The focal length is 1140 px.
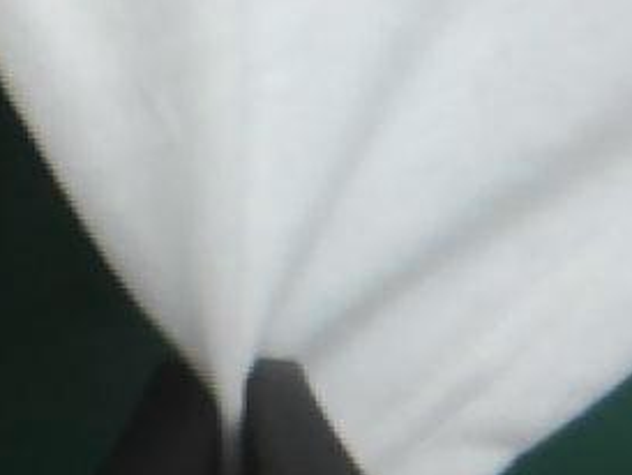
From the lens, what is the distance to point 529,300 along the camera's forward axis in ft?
0.678

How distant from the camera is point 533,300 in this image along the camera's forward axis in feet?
0.680

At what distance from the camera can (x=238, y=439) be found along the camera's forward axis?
0.109 meters

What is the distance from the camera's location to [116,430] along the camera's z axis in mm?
202

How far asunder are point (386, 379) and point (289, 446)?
3.96 inches

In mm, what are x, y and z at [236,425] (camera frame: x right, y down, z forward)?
(-7, 17, 108)

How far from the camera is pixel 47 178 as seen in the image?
7.22 inches

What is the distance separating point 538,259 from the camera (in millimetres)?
206

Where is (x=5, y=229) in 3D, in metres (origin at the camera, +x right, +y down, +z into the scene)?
(-0.051, -0.001, 0.185)

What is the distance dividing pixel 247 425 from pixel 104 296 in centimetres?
9.6

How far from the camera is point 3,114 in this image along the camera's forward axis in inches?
6.99

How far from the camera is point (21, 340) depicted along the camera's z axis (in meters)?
0.191

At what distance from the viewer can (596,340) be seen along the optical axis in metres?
0.215

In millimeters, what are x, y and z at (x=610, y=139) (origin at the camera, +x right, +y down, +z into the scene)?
(51, -17, 205)
